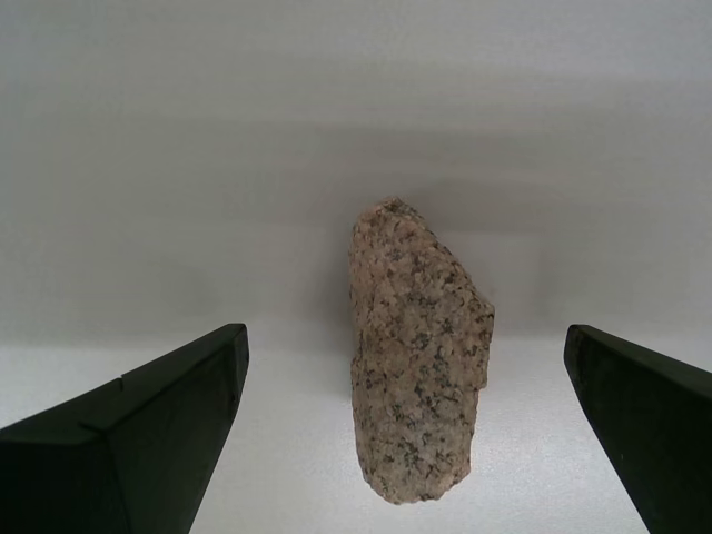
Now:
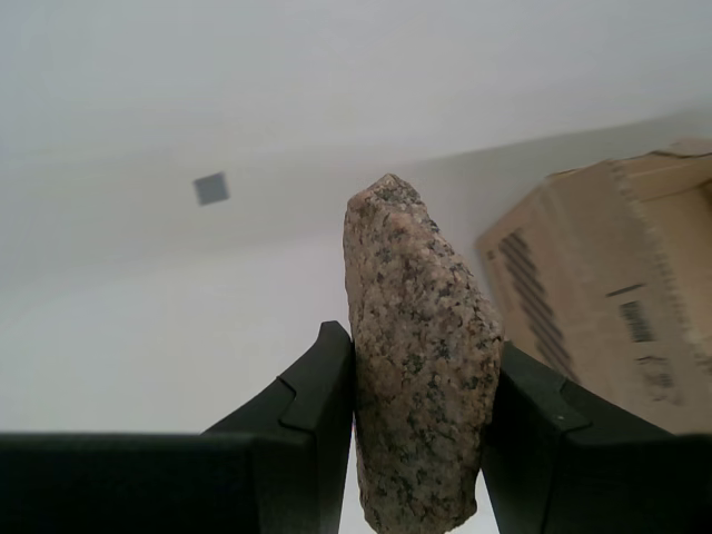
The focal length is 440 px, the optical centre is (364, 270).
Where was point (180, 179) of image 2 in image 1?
out of view
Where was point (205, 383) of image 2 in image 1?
out of view
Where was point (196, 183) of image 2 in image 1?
out of view
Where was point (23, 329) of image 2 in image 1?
out of view
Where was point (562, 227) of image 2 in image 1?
out of view
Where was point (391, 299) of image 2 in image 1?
moved
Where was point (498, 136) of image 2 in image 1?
out of view
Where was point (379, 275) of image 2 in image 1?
moved
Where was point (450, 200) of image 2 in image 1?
out of view
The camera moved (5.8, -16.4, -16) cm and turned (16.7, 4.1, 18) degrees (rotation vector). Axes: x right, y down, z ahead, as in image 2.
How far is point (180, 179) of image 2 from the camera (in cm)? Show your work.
Same point in image 1: out of view, so can't triangulate
Depth ≈ 33.8 cm
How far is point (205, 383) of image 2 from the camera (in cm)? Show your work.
Same point in image 1: out of view, so can't triangulate
Depth ≈ 30.4 cm
